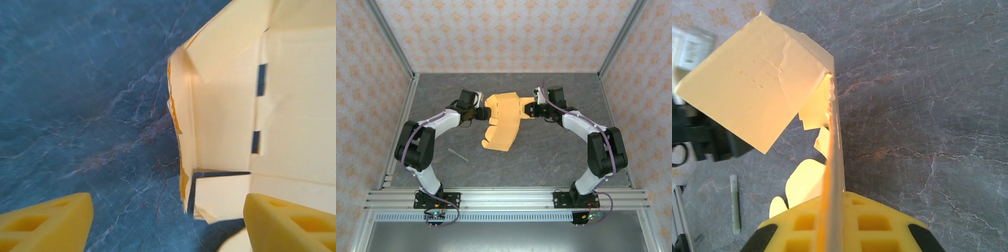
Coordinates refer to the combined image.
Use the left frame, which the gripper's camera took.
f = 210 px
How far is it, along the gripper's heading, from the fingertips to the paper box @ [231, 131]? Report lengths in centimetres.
5.7
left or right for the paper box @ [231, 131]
right
